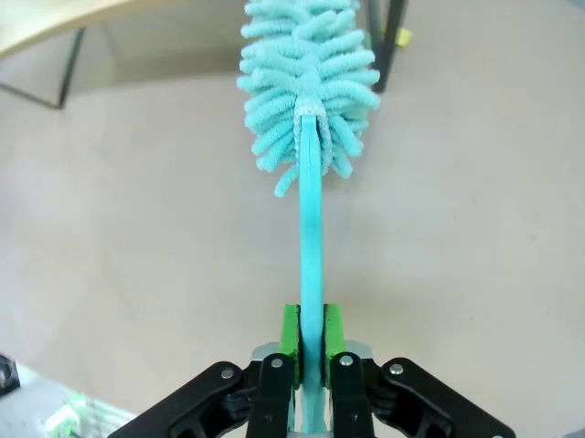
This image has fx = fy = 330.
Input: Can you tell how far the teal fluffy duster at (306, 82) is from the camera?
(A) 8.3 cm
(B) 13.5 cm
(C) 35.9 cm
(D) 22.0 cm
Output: B
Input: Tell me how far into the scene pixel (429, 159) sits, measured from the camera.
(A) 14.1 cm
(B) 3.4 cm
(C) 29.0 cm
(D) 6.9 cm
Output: C
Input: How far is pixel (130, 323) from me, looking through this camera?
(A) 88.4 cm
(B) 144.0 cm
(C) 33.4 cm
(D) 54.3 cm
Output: C
